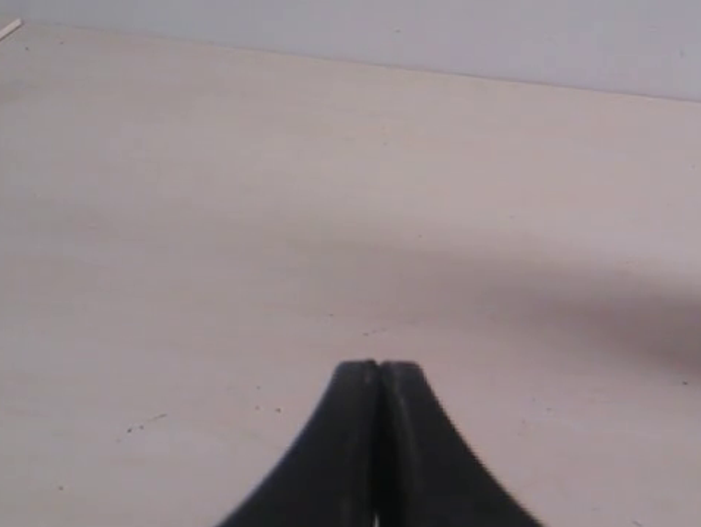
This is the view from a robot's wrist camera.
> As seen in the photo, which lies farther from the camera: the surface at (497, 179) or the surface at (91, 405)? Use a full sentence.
Of the surface at (497, 179) and the surface at (91, 405), the one with the larger depth is the surface at (497, 179).
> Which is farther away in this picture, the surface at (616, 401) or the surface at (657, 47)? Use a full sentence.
Comparing how far the surface at (616, 401) and the surface at (657, 47) are from the camera, the farther is the surface at (657, 47).
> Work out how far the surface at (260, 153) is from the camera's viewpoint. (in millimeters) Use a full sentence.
From the lens, the surface at (260, 153) is about 511 mm away.
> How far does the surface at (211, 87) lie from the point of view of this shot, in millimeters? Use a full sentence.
From the lens, the surface at (211, 87) is about 588 mm away.
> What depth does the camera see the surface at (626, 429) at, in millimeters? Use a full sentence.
The distance from the camera to the surface at (626, 429) is 339 mm.
